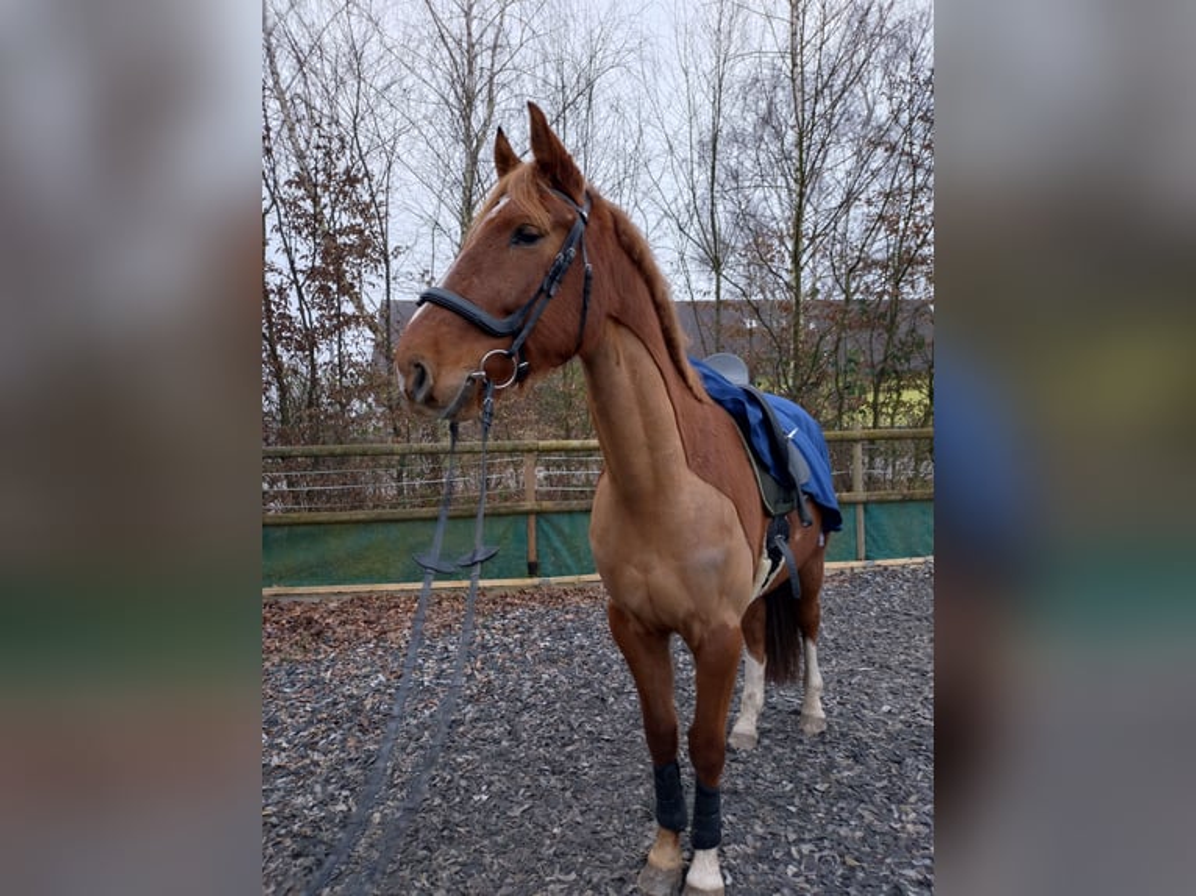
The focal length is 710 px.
Depth to the green mesh windbreak seen at column 511, row 539, please. No need to be exact.
Along the camera's viewing axis, the green mesh windbreak seen at column 511, row 539 is 5.1 meters out.
